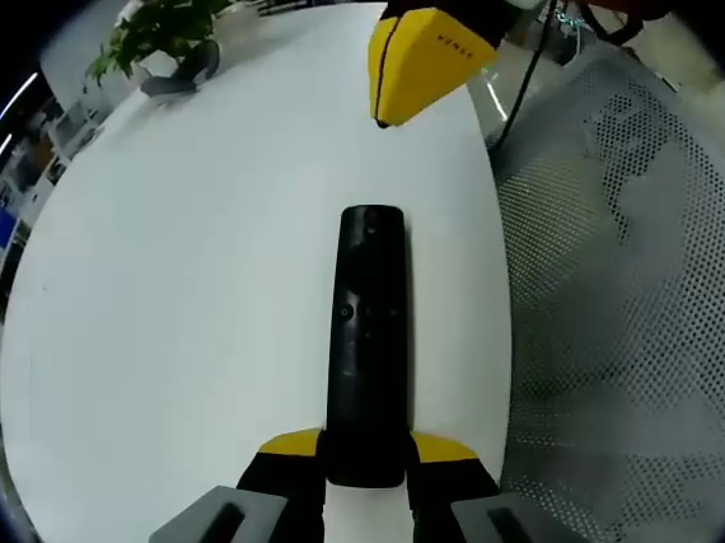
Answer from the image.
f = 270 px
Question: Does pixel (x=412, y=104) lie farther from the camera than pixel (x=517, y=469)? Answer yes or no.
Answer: no

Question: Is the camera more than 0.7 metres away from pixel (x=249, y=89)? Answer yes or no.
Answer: no

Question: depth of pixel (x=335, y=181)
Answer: The depth is 0.19 metres.

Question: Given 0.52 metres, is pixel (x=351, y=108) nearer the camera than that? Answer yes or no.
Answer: yes

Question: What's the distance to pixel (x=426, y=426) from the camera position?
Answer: Somewhere near 0.12 metres.

